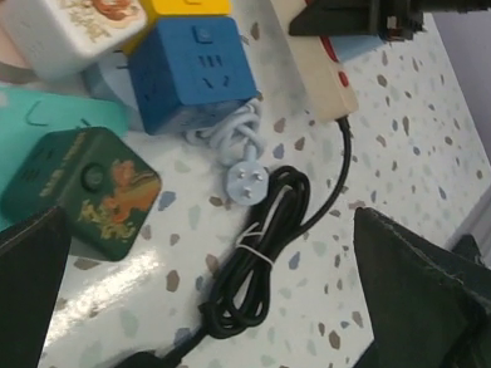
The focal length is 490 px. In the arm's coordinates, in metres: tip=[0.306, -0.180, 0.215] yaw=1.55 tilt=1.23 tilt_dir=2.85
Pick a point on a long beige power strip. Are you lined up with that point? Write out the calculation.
Long beige power strip: pixel (330, 92)
Where the gripper would land if lowered straight down: (20, 250)
Gap right in the picture ≈ 0.226 m
Gap up in the picture ≈ 0.141 m
Picture right, in the arm's axes = (cos(yaw), sin(yaw)) = (cos(1.55), sin(1.55)) = (0.021, 1.000)
Picture up, in the arm's axes = (-sin(yaw), cos(yaw)) = (-1.000, 0.021)
Move = gap right × picture right + gap up × picture up = 0.226 × (0.021, 1.000) + 0.141 × (-1.000, 0.021) = (-0.136, 0.229) m
Target = tip + move = (0.306, -0.180) + (-0.136, 0.229) = (0.170, 0.049) m
Distance to move = √((-0.136)² + 0.229²) = 0.266 m
Lined up (within 0.02 m)? 0.266 ≥ 0.02, so no
